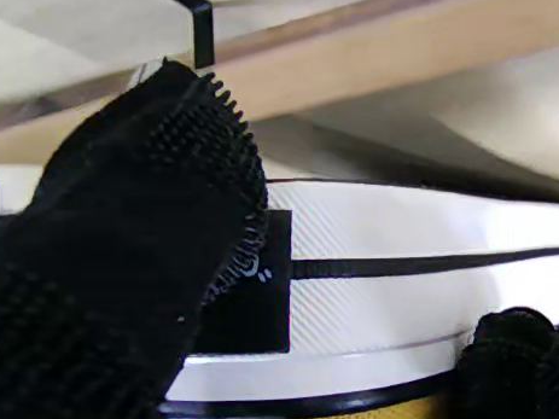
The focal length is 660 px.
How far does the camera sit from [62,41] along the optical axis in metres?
0.48

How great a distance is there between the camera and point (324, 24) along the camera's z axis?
412 millimetres

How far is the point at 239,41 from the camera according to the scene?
0.45 m

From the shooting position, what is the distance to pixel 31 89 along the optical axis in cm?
57.0
